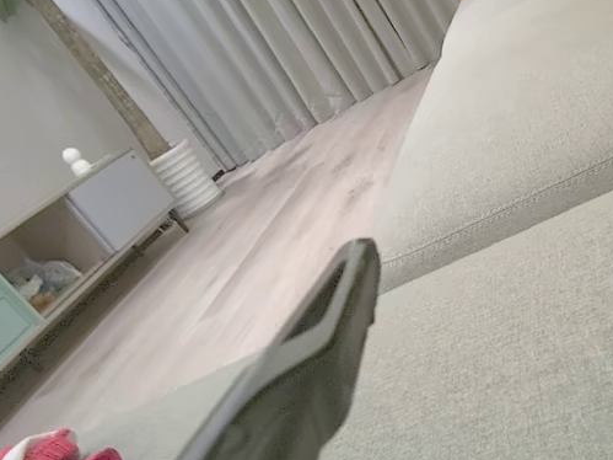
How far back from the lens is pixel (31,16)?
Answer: 3.6m
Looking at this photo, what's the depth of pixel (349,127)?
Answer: 3.3m
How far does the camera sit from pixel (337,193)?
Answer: 2.4m
